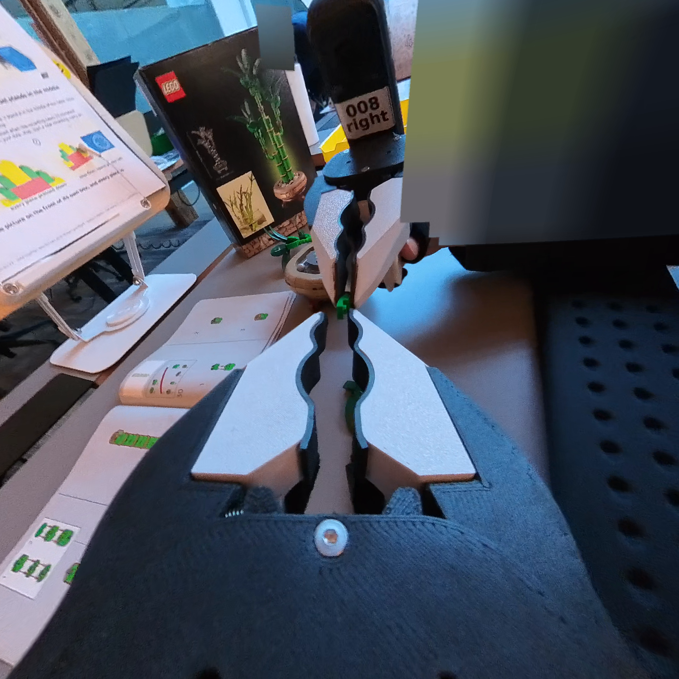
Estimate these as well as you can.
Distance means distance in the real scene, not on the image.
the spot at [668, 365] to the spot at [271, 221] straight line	52.3 centimetres
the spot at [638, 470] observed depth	16.1 centimetres
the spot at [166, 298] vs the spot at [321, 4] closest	the spot at [321, 4]
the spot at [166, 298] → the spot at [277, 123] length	33.9 centimetres
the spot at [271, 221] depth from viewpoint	51.2 centimetres
